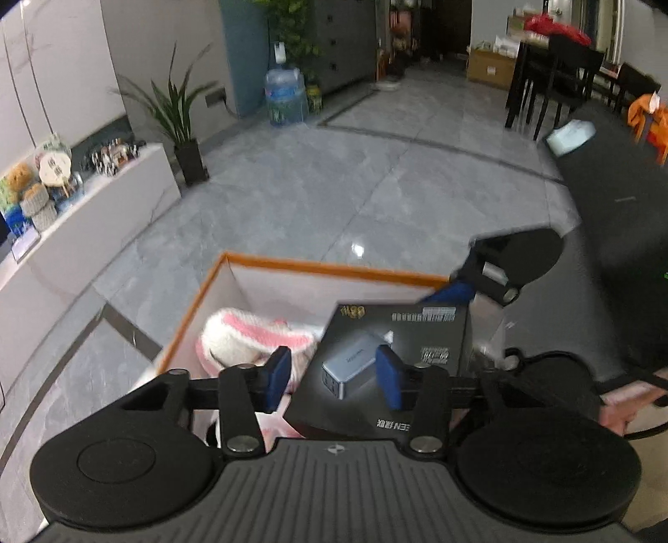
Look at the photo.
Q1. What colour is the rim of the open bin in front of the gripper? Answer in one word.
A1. Orange

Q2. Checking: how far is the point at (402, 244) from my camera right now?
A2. The camera sees the point at (402, 244) at a depth of 962 millimeters.

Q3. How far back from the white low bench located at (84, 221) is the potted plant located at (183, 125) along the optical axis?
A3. How much farther the potted plant located at (183, 125) is than the white low bench located at (84, 221) from the camera: 274 millimeters.

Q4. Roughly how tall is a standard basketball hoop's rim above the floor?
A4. About 3 metres (10 feet)

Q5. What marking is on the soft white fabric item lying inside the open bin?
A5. Pink stripes

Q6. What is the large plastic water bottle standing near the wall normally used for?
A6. It is used to store and supply drinking water.

